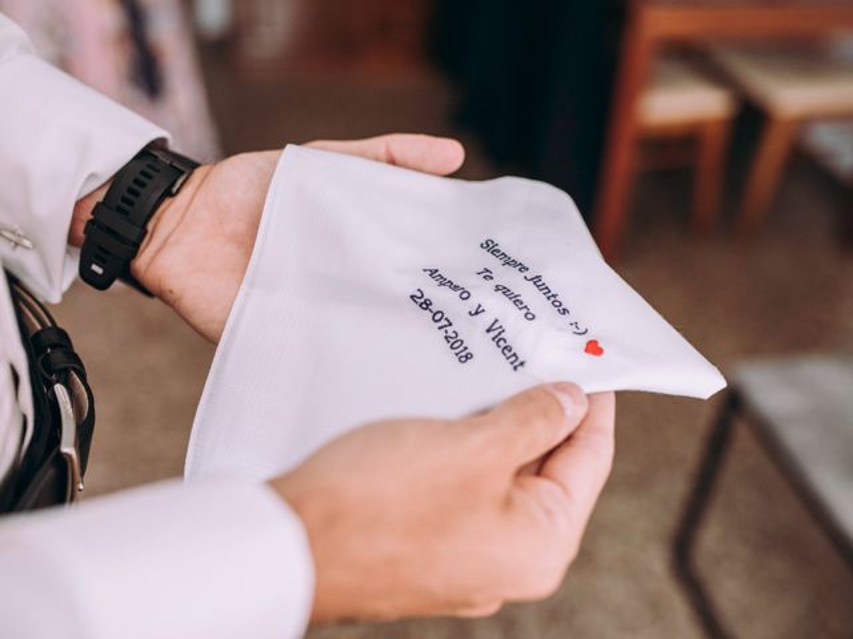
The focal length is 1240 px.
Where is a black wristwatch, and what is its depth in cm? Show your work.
Location: (129, 214)
Opposite edges: (88, 282), (168, 151)
Apparent span = √((168 - 88)² + (282 - 151)²) = 153 px
Real span ≈ 7.5 cm
Distance from the camera = focal length · real span / apparent span = 1240 · 7.5 / 153 = 60.8 cm
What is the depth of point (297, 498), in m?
0.467
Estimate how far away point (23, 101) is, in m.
0.578
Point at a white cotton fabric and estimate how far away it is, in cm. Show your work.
Location: (399, 342)
Opposite edges: (223, 338), (631, 290)
Apparent span = √((631 - 223)² + (338 - 290)²) = 411 px
Real span ≈ 17.8 cm
Distance from the camera = focal length · real span / apparent span = 1240 · 17.8 / 411 = 53.7 cm
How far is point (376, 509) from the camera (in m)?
0.467
